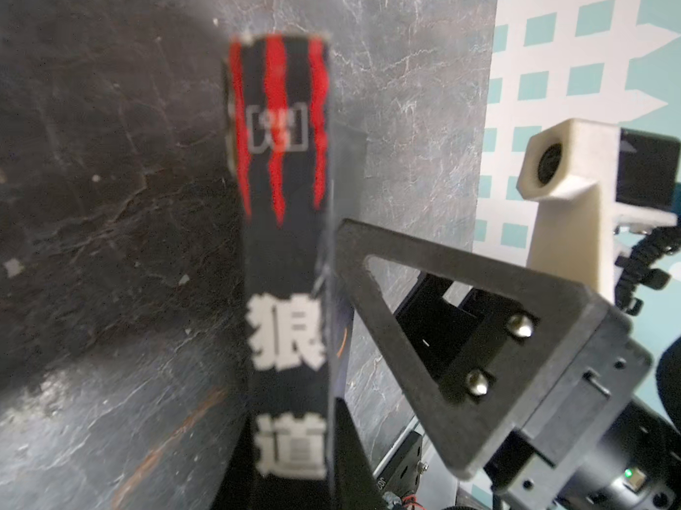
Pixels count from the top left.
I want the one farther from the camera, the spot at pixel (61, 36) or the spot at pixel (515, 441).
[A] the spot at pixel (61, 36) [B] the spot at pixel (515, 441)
[B]

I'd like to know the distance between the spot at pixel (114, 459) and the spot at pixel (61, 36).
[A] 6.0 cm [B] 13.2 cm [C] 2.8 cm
[B]

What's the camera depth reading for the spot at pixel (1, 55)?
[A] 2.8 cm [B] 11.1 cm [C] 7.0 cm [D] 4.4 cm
[C]

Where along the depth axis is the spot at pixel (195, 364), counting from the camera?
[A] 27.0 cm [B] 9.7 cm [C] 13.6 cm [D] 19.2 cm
[C]

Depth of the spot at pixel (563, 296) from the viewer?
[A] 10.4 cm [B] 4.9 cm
[A]

